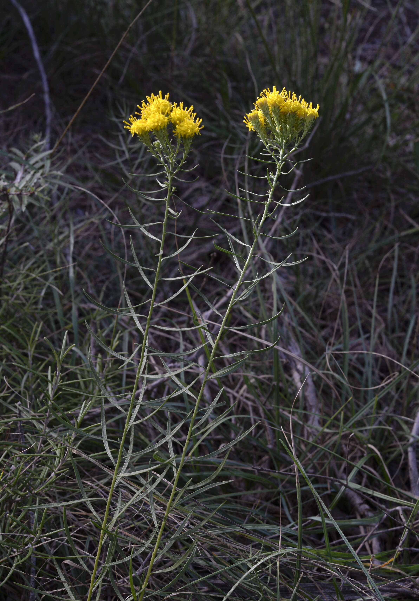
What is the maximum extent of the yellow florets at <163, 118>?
4.5 cm
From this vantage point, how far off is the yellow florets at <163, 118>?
36.9 cm
